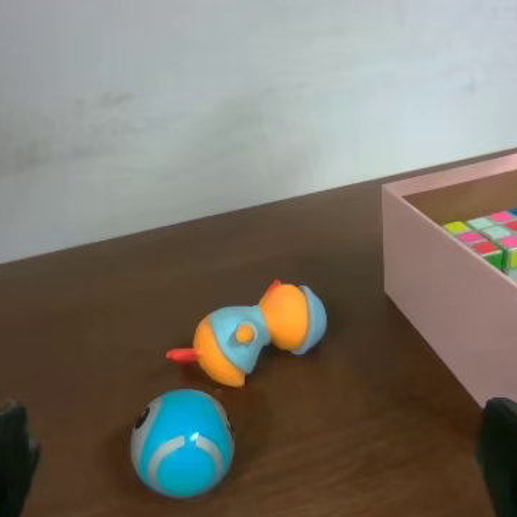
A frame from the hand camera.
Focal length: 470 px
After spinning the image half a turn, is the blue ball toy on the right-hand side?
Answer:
yes
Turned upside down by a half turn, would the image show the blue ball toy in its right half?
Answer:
yes
